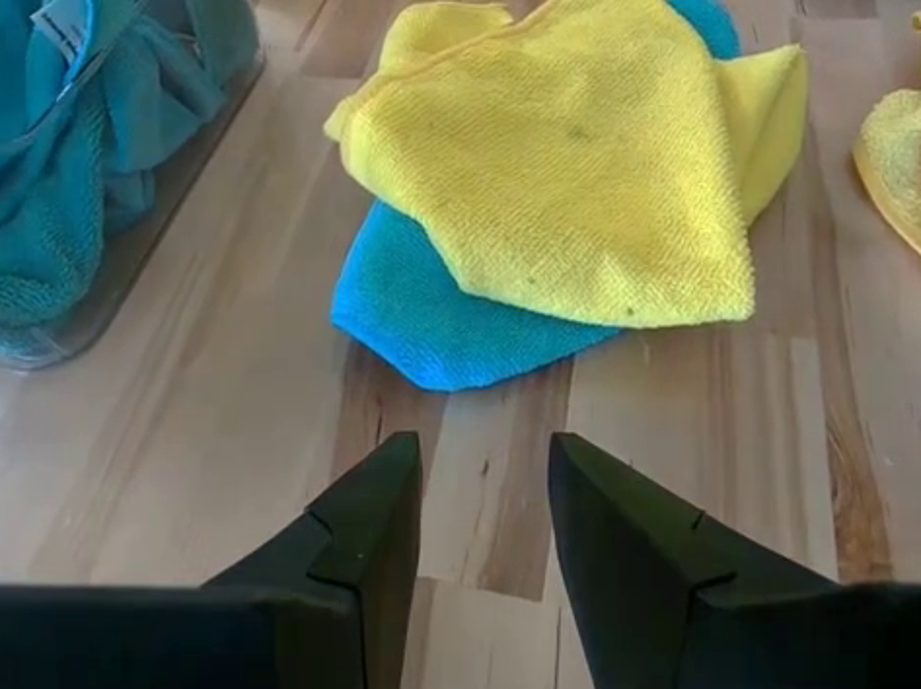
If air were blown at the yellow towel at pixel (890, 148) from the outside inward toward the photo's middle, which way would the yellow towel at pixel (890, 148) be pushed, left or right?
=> left
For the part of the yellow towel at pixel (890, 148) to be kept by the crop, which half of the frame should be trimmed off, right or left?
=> left
